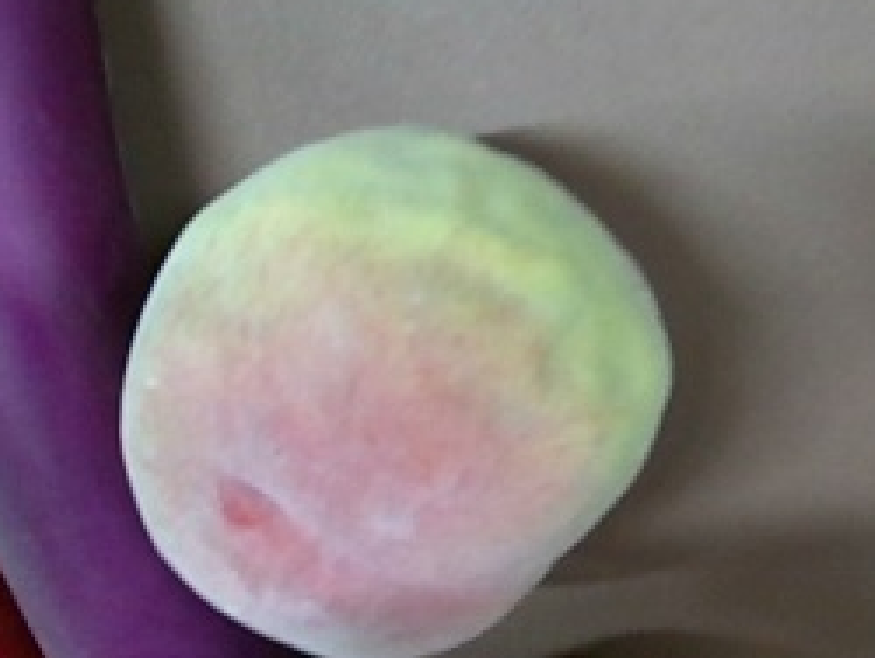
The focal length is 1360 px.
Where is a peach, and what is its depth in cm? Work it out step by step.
Pixel: (397, 383)
Endpoints: (187, 579), (568, 198)
Size in pixels = sqrt((568 - 187)^2 + (579 - 198)^2) = 539 px
Physical size ≈ 7.3 cm
Distance = focal length * physical size / size in pixels = 1360 * 7.3 / 539 = 18.4 cm
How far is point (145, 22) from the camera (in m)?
0.24
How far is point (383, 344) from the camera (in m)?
0.17
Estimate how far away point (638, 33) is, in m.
0.22
